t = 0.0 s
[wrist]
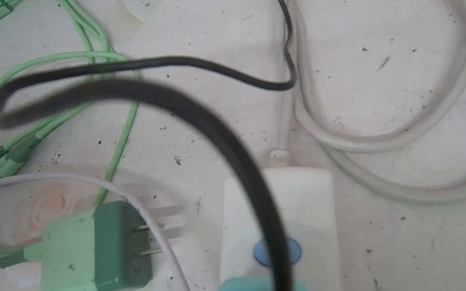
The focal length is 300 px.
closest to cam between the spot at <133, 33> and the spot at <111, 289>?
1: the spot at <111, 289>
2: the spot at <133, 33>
1: the spot at <111, 289>

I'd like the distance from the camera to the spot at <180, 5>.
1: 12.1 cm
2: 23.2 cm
2: 23.2 cm

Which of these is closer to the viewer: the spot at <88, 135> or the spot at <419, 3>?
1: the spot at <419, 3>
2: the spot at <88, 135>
1: the spot at <419, 3>

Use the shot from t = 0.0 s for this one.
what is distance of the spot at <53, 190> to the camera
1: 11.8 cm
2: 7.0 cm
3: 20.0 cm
3: 20.0 cm

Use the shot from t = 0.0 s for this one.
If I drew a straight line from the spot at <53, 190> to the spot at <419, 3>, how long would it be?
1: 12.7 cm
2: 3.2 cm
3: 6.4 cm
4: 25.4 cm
4: 25.4 cm

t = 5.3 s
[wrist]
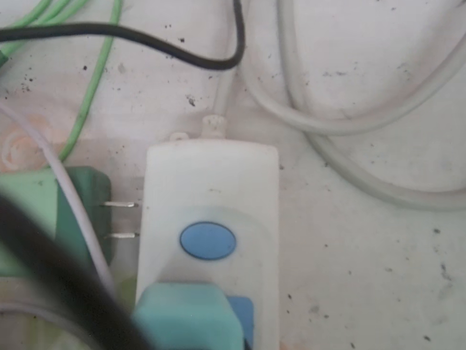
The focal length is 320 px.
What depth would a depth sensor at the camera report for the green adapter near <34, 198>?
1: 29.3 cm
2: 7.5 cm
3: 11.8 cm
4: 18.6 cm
3: 11.8 cm

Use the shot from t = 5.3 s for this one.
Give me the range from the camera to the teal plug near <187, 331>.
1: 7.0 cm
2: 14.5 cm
1: 7.0 cm

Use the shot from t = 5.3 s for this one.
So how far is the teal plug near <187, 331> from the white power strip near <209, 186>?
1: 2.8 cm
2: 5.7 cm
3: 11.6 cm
2: 5.7 cm

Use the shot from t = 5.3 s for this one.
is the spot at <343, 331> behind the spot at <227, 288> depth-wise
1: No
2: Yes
2: Yes

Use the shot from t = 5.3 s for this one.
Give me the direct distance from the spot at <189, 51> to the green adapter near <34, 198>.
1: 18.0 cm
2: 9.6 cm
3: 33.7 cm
2: 9.6 cm

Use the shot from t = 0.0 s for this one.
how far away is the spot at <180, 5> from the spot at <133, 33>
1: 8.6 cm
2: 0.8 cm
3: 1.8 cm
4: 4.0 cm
4: 4.0 cm

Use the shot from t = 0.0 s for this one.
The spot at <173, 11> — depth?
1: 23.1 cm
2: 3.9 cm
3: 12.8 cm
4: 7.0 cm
1: 23.1 cm

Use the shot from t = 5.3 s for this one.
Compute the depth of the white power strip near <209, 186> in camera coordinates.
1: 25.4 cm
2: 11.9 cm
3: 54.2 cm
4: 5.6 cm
2: 11.9 cm

